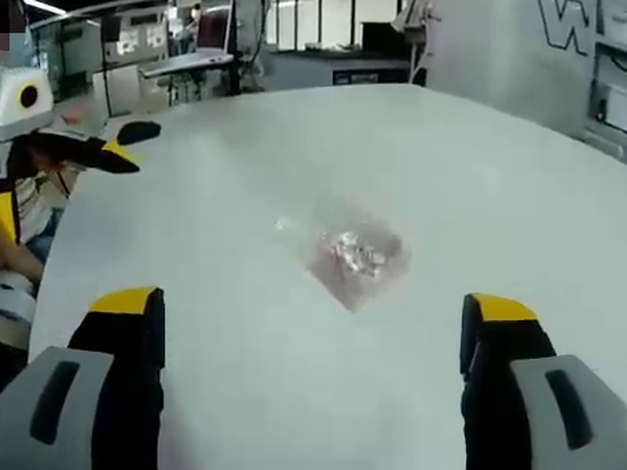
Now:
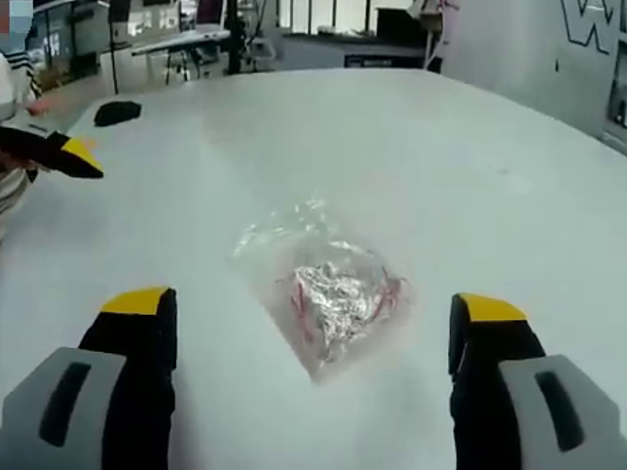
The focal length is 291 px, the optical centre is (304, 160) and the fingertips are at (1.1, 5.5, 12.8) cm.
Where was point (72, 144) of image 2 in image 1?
[110, 146]
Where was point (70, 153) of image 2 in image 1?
[112, 152]
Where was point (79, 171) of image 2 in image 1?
[121, 168]
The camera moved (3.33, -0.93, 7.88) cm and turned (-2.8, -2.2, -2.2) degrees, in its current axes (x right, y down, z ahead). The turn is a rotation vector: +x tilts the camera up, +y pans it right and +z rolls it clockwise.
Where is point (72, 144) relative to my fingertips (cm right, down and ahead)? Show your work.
In image 1: (110, 146)
Lens distortion: too large to triangulate
Depth ≈ 19.7 cm
Right of the camera ≈ -20.5 cm
Down from the camera ≈ -1.4 cm
Offset = (right, down, depth) - fingertips = (-20.5, -1.4, 19.7) - (1.1, 5.5, 12.8) = (-21.6, -6.9, 6.9) cm
If I closed now, would that point be between the fingertips? no
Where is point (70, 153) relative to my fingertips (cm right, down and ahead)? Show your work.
In image 1: (112, 152)
Lens distortion: too large to triangulate
Depth ≈ 19.0 cm
Right of the camera ≈ -20.0 cm
Down from the camera ≈ -0.7 cm
Offset = (right, down, depth) - fingertips = (-20.0, -0.7, 19.0) - (1.1, 5.5, 12.8) = (-21.1, -6.2, 6.2) cm
If I closed now, would that point be between the fingertips? no
